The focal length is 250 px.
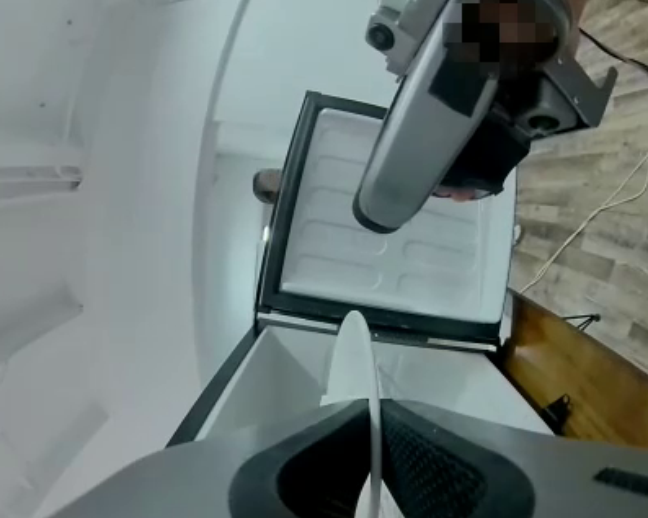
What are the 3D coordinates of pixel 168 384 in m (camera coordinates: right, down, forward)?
(-1.923, 1.448, 2.606)

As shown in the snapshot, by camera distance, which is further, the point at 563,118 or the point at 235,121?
the point at 235,121

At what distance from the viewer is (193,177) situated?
2161 mm

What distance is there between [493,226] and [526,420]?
16.27 inches

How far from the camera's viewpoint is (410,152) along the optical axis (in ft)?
0.29

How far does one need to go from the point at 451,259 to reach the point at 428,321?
0.14 m

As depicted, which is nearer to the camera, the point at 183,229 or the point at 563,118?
the point at 563,118

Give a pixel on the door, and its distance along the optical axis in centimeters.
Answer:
[420,268], 47.7 centimeters

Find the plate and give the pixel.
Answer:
(355, 358)

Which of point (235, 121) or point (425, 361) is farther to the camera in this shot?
point (235, 121)

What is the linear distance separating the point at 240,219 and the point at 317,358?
11.299 ft

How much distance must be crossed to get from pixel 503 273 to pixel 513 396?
0.836 ft

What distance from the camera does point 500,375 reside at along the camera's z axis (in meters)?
0.38

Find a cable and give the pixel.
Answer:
(586, 218)

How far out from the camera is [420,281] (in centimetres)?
47.2

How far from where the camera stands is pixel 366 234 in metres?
0.48

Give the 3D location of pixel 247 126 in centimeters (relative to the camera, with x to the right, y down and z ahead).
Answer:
(-69.2, -115.0, 205.9)

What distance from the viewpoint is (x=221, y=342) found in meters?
3.22

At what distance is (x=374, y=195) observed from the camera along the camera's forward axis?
4.00 inches

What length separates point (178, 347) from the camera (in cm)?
249.5
